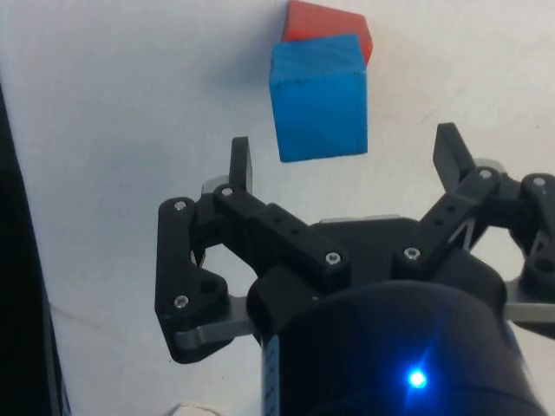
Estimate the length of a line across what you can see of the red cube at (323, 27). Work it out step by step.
Real size ≈ 5.2 cm
Edge pixels: (286, 17), (372, 42)
Size in pixels = √((372 - 286)² + (42 - 17)²) = 90 px
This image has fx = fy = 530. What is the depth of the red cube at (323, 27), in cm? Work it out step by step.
Distance = focal length · real size / size in pixels = 530 · 5.2 / 90 = 30.6 cm
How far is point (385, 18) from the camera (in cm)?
34.2
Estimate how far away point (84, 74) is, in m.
0.370
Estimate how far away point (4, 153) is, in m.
0.414
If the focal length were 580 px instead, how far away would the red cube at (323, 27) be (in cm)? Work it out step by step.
Distance = focal length · real size / size in pixels = 580 · 5.2 / 90 = 33.5 cm
